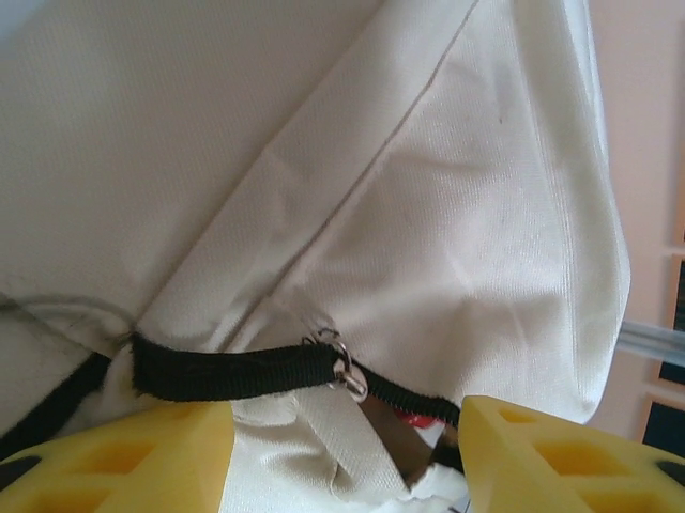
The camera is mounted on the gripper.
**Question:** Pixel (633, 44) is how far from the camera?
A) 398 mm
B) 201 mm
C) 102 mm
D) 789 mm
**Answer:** A

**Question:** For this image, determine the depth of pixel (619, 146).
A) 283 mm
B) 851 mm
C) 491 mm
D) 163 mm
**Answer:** C

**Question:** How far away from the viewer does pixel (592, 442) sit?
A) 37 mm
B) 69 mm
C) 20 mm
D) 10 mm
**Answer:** B

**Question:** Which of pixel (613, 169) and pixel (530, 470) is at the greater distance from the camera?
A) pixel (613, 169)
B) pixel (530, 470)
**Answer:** A

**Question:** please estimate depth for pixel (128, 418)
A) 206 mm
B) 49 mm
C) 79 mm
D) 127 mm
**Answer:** C

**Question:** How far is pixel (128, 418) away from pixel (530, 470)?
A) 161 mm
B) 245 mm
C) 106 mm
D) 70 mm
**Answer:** D

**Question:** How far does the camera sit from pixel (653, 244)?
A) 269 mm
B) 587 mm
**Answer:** B

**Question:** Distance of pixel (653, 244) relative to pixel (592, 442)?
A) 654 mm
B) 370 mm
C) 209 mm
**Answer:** A

